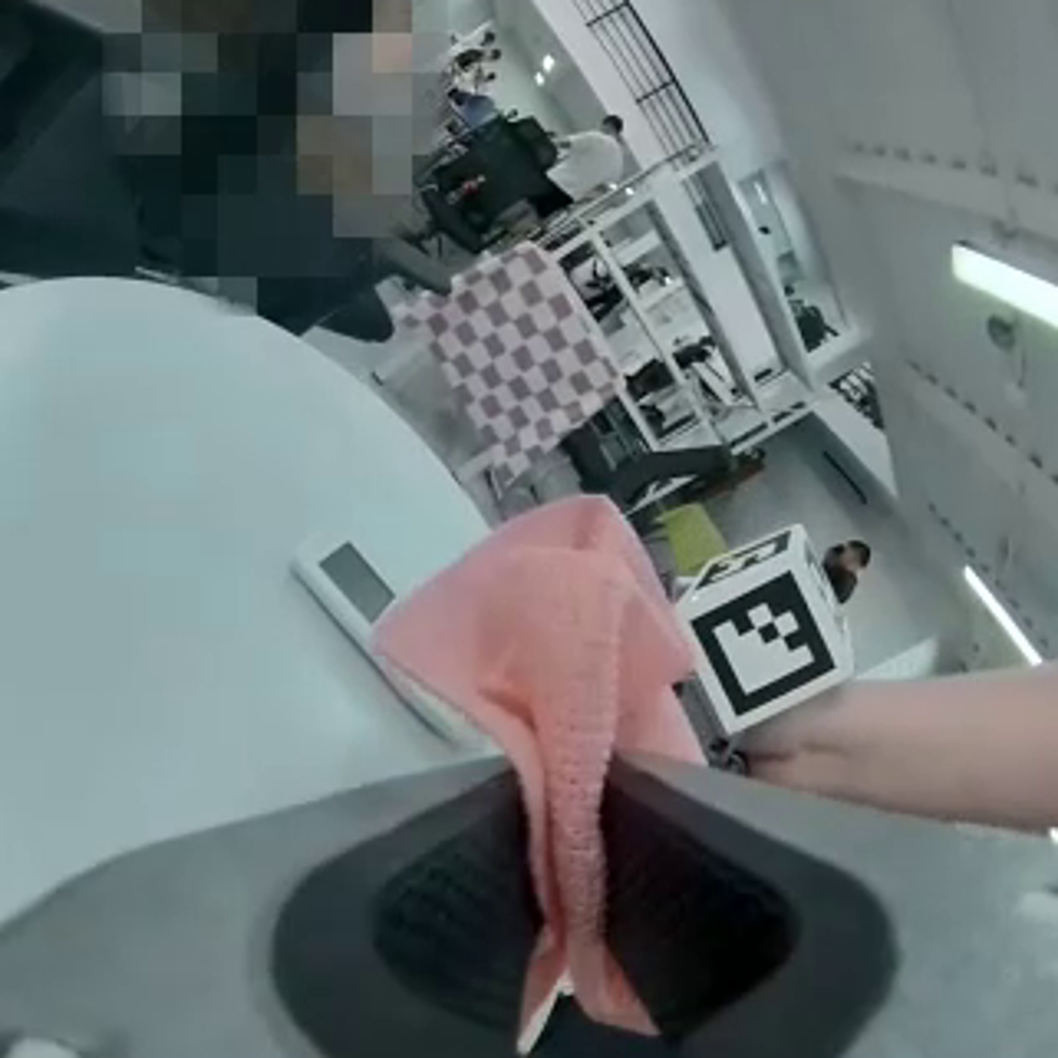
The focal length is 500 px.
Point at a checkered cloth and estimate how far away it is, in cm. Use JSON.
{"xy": [529, 367], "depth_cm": 179.1}
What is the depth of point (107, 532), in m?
0.167
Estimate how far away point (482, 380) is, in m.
1.819
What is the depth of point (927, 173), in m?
2.249
